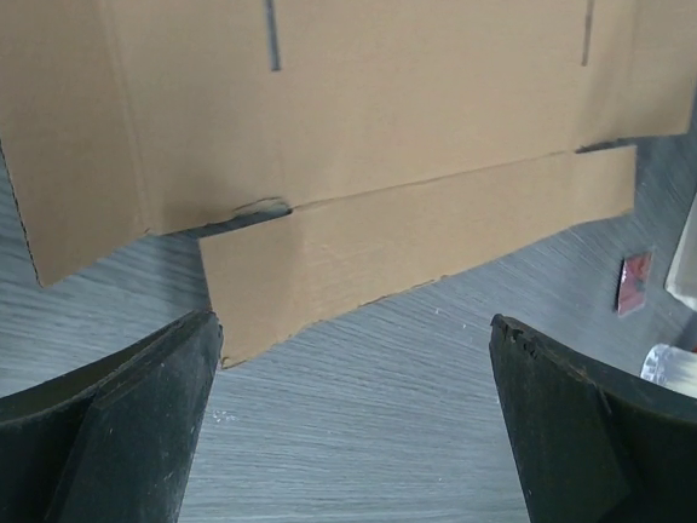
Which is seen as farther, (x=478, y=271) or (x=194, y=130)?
(x=478, y=271)

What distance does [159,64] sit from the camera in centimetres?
18.1

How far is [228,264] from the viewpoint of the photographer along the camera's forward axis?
7.88 inches

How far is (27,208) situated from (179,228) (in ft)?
0.174

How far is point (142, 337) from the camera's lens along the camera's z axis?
0.660 feet

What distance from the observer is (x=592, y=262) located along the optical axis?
42.4 cm

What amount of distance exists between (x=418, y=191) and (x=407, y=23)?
8.8 centimetres

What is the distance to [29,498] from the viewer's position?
0.066m

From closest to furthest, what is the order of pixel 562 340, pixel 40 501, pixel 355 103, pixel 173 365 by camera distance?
pixel 40 501
pixel 173 365
pixel 355 103
pixel 562 340

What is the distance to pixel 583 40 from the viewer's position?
335mm

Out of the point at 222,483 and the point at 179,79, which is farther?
the point at 222,483

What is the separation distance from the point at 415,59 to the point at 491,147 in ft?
0.276

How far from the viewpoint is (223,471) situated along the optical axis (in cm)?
24.1

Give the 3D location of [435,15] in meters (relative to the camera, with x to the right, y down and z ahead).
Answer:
(0.046, -0.131, 0.251)

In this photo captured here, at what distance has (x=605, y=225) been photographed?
0.423 meters

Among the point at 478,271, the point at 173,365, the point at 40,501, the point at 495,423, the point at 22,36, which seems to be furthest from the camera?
the point at 495,423

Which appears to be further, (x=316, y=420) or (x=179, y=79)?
(x=316, y=420)

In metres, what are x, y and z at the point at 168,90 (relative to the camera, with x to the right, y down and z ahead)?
(-0.069, -0.066, 0.185)

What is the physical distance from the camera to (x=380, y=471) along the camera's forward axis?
1.033 feet

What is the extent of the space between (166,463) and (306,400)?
156mm

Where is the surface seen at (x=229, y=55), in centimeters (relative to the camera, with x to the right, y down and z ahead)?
(-4.8, -8.4, 19.5)

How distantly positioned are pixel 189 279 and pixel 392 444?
0.186m

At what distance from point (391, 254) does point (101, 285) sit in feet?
0.488
